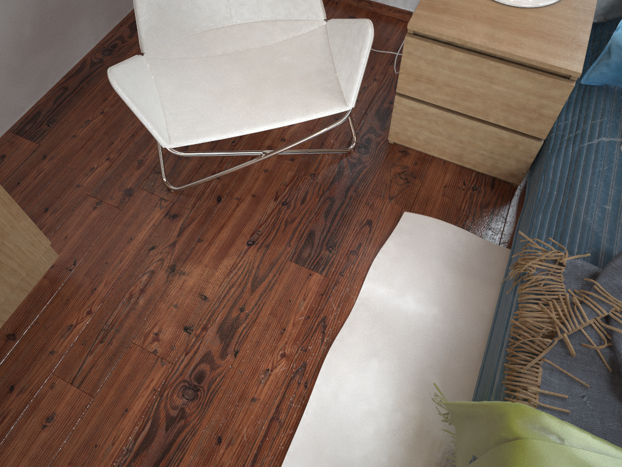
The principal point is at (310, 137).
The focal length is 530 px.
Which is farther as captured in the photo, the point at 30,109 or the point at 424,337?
the point at 30,109

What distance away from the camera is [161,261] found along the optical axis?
152cm

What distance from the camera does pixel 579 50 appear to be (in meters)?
1.29

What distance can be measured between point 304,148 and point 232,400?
78 centimetres

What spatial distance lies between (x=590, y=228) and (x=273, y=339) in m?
0.83

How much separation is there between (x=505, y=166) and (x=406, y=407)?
0.73m

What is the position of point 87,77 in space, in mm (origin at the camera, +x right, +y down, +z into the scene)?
(-830, -222, 1971)

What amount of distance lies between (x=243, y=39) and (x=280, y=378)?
0.99 metres

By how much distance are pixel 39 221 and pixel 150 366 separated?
59cm

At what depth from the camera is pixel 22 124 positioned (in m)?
1.83

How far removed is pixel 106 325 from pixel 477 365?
97 centimetres

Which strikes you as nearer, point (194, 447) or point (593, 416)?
point (593, 416)

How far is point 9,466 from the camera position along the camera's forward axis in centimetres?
121

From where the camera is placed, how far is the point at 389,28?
2119mm

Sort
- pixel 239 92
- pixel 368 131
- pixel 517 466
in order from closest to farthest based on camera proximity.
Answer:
pixel 517 466 < pixel 239 92 < pixel 368 131

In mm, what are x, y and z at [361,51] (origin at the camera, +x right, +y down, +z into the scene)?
(134, -227, 1414)

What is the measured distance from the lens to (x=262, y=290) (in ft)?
4.79

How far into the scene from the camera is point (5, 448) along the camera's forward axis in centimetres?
124

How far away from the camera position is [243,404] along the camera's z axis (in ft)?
4.22

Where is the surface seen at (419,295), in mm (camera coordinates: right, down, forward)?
(291, 424, 1424)

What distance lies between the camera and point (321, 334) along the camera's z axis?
1.39 metres

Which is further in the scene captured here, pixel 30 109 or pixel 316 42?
pixel 30 109

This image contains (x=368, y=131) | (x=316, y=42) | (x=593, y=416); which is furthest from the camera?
(x=368, y=131)
